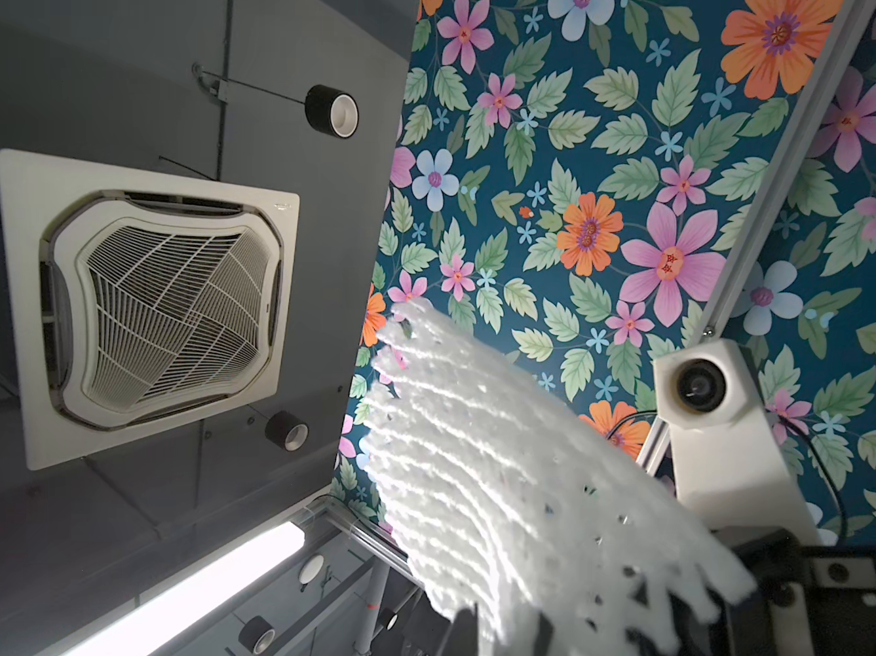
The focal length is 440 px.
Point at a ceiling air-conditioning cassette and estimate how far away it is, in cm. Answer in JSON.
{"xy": [148, 260], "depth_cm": 135.1}
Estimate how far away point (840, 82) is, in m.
0.48
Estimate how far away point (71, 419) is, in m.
1.42
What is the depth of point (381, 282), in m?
0.77
